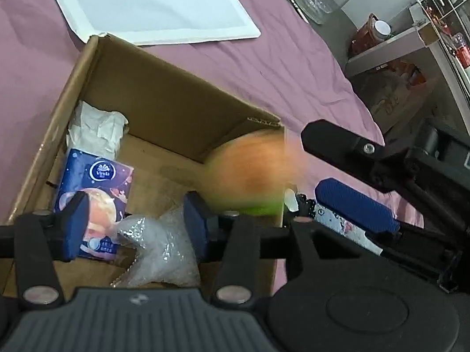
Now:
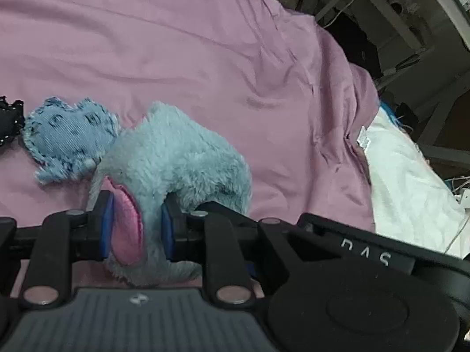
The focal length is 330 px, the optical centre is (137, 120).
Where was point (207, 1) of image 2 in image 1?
hidden
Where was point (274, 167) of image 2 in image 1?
hidden
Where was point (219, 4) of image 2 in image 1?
hidden
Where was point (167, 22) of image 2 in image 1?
hidden
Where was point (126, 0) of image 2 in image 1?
hidden
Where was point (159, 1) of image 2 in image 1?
hidden
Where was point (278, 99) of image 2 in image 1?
hidden
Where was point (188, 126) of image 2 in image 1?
hidden
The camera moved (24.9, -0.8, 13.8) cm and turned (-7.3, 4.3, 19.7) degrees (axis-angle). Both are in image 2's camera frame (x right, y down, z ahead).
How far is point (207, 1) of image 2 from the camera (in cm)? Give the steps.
In image 1: hidden, so can't triangulate
Estimated depth ≈ 34.7 cm
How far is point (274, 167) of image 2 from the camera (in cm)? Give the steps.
In image 1: hidden, so can't triangulate
Estimated depth ≈ 28.0 cm
